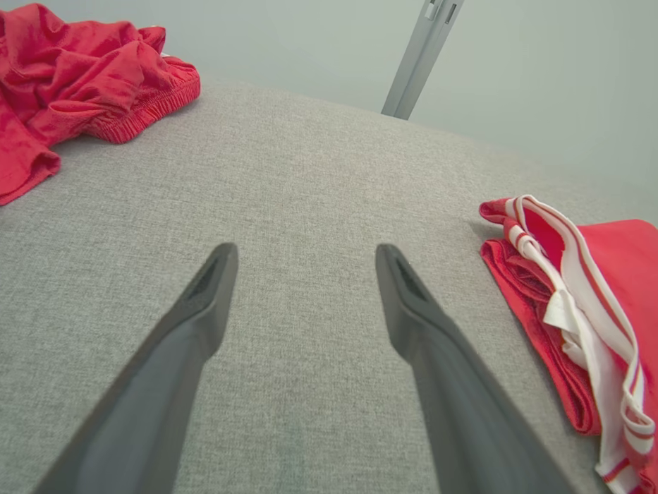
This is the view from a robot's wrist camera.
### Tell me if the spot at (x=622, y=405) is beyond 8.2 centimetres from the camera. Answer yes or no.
Yes.

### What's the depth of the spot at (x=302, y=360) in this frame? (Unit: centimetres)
16.6 centimetres.

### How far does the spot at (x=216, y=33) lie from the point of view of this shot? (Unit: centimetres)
59.0 centimetres.

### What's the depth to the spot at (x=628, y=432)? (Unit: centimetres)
16.8 centimetres.

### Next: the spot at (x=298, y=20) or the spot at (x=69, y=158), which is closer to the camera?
The spot at (x=69, y=158).

